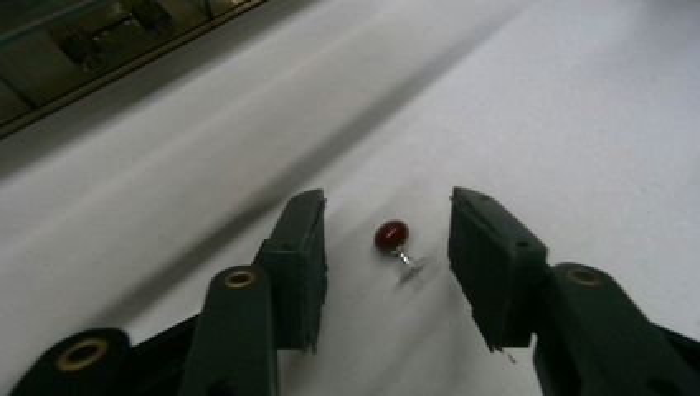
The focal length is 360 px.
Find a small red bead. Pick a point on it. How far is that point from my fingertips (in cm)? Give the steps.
Where the fingertips would meet: at (380, 222), depth: about 11.4 cm
Small red bead: at (392, 233), depth: about 11.1 cm
Forward = object depth - fingertip depth = 11.1 - 11.4 = -0.3 cm
Right of the fingertips: about 0.3 cm
Down from the fingertips: about 0.3 cm
Distance = sqrt(forward^2 + right^2 + down^2) = sqrt((-0.3)^2 + 0.3^2 + 0.3^2) = 0.5 cm
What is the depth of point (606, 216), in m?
0.13
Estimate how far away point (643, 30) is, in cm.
17.3
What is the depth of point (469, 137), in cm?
13.8
